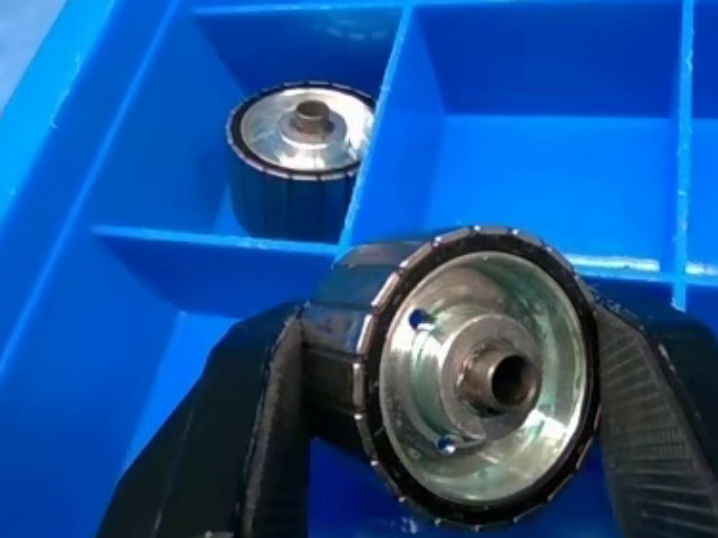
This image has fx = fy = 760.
The surface at 426,161 is farther from the camera than the surface at 127,41 by 2.3 centimeters.
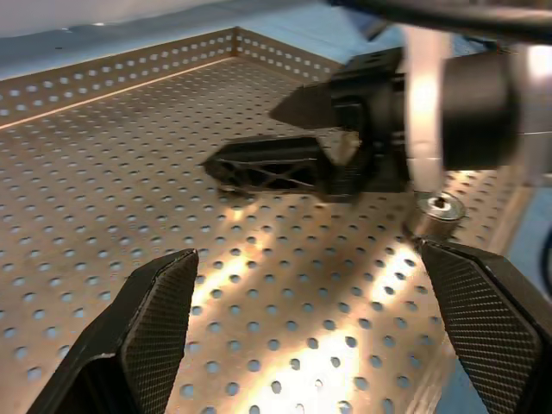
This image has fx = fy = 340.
The surface at 260,269 is farther from the camera than the surface at 473,154 by 9.2 centimeters.
